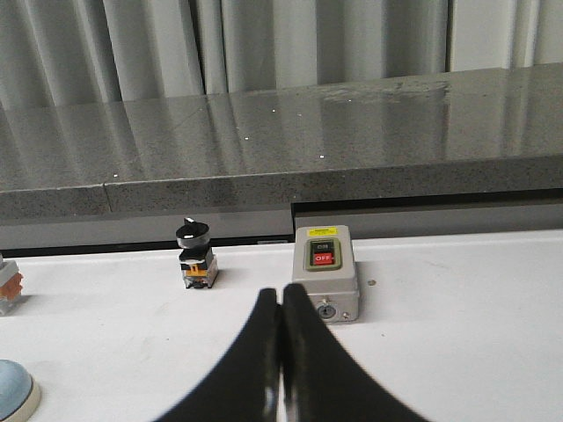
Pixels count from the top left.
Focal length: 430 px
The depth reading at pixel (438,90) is 83.5 cm.
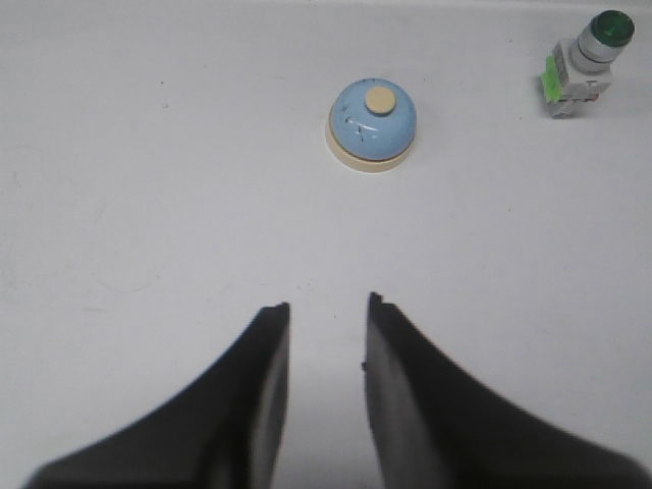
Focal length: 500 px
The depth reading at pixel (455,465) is 6.1 cm.
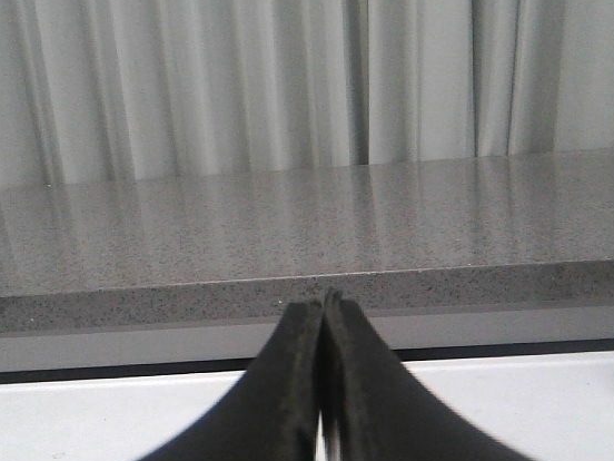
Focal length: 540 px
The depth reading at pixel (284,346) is 10.0 cm.
